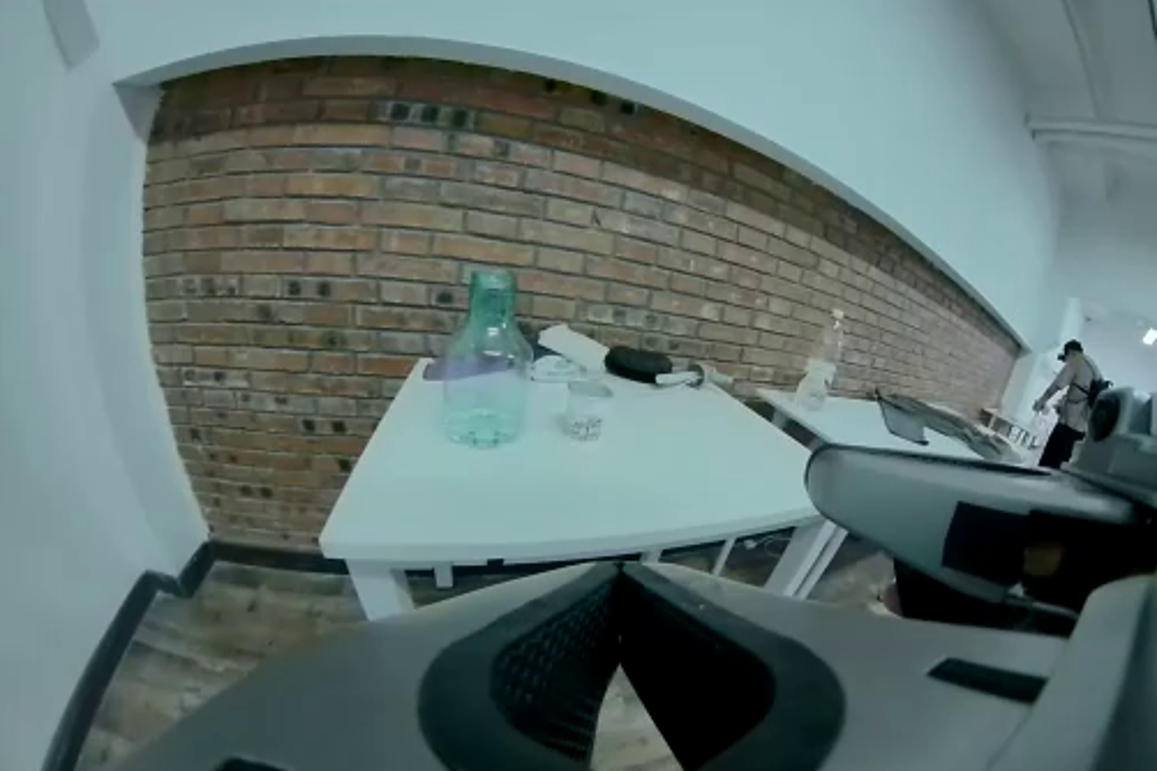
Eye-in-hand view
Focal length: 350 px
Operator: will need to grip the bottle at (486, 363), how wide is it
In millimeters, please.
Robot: 117 millimeters
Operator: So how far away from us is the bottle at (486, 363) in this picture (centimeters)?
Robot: 43.4 centimeters
